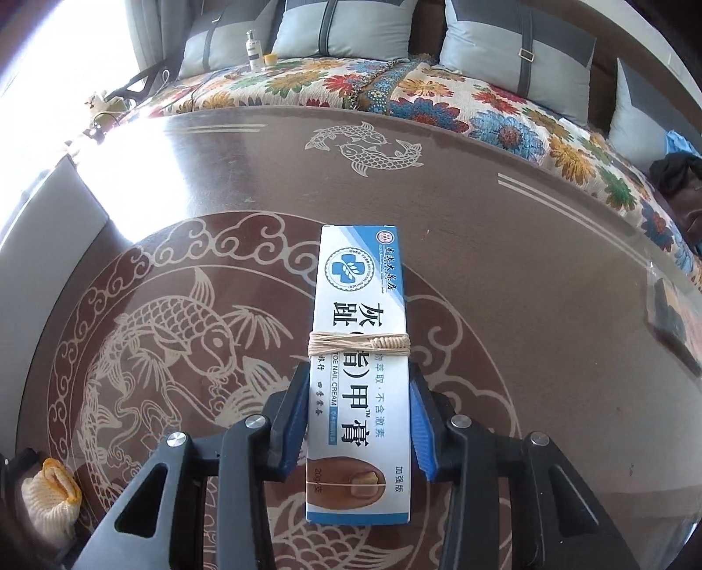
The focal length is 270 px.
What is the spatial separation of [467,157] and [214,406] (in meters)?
0.283

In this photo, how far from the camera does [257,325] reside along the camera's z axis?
140 mm

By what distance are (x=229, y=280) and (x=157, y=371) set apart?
7.3 centimetres

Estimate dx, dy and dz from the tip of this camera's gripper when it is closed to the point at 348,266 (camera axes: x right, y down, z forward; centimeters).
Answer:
(-0.4, -5.3, 0.0)

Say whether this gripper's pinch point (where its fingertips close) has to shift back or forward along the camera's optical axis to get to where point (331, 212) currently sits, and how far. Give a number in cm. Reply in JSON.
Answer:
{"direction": "forward", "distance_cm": 4.9}

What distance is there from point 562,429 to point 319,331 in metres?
0.147

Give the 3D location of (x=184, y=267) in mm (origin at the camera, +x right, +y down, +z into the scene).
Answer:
(-118, -23, 159)

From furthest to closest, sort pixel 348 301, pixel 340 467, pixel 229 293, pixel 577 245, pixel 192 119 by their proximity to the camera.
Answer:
pixel 192 119 > pixel 577 245 > pixel 229 293 > pixel 348 301 > pixel 340 467

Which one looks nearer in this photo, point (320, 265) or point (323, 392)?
point (323, 392)

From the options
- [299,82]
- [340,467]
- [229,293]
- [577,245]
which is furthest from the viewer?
[299,82]

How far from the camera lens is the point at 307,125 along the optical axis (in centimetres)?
24.5

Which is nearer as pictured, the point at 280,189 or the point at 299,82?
the point at 280,189

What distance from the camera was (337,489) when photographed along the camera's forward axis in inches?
3.34

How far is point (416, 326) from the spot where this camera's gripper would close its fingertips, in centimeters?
4.0

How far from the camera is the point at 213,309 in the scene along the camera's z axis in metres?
0.144

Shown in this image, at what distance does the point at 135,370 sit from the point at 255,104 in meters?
0.695

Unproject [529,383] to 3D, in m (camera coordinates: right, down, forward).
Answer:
(0.096, 0.046, 0.122)

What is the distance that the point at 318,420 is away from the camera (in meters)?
0.098

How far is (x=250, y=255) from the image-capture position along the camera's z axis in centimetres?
16.2

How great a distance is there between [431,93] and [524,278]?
565 millimetres

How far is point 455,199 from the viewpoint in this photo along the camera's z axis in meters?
0.187

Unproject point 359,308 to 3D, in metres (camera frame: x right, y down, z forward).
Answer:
(0.002, 0.003, 0.119)

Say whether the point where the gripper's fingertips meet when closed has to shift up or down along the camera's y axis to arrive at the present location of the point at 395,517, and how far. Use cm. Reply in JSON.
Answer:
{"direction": "down", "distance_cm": 4.7}

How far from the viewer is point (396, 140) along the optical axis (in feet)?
0.742

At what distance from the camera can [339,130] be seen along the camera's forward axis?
0.237m

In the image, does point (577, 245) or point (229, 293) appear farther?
point (577, 245)

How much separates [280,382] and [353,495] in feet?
0.214
